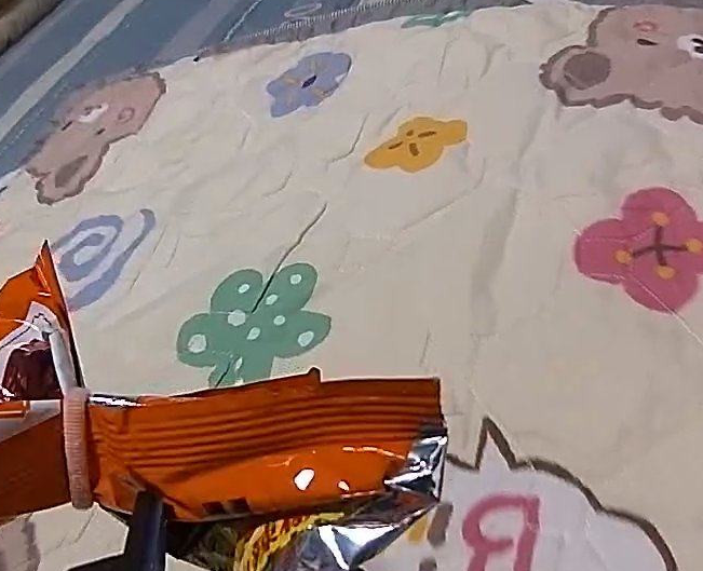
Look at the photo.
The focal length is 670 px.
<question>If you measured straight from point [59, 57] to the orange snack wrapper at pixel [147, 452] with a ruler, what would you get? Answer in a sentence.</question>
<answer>The 3D distance between point [59, 57] and the orange snack wrapper at pixel [147, 452] comes to 129.5 cm.</answer>
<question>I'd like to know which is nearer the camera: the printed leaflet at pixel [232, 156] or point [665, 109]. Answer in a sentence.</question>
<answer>I'd need a view that shows the printed leaflet, and this one doesn't.</answer>
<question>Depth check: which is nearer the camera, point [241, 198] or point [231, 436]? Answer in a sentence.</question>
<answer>For point [241, 198] versus point [231, 436], closer to the camera is point [231, 436].</answer>
